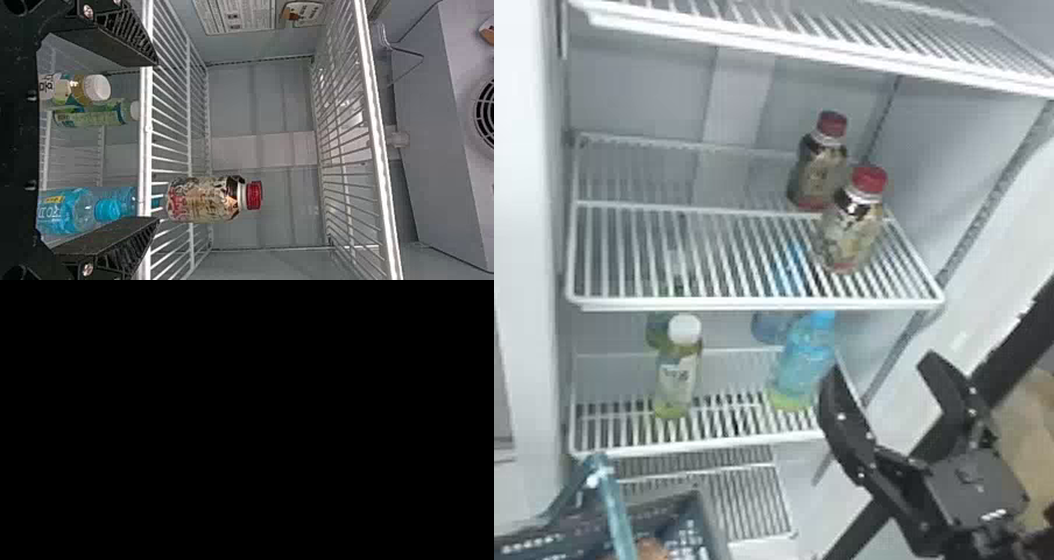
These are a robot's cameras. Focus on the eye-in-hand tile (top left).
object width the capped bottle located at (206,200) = 6.3 cm
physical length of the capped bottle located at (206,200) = 13.1 cm
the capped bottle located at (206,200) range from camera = 34.3 cm
